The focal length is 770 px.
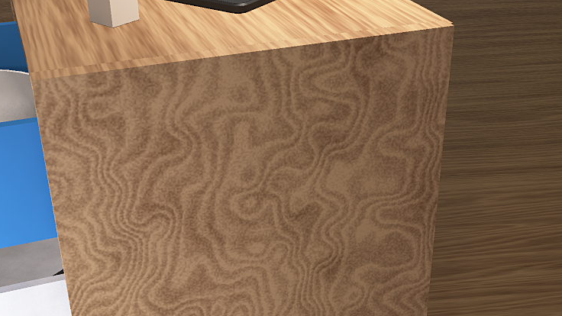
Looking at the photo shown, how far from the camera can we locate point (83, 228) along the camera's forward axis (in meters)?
0.54

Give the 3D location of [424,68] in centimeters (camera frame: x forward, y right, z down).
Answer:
(58.0, 10.8, -6.7)

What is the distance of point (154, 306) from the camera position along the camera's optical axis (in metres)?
0.59

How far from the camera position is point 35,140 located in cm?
52.4

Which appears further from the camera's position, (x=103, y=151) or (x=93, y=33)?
(x=93, y=33)

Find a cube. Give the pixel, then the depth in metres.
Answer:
(112, 4), 0.568 metres

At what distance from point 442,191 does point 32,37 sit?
124.3 centimetres

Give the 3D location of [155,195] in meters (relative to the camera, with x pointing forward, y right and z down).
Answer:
(0.546, -0.088, 0.027)

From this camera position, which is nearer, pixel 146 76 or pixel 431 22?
pixel 146 76

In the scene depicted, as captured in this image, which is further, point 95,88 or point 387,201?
point 387,201

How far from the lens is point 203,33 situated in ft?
1.85

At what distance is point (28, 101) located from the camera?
2.233 ft

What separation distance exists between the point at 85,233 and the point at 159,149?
3.09 inches

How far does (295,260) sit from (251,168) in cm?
9.6

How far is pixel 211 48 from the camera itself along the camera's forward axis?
1.750 feet

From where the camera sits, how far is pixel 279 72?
0.54 m

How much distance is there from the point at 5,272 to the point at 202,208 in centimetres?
27.7

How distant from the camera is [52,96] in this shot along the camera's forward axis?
0.49m
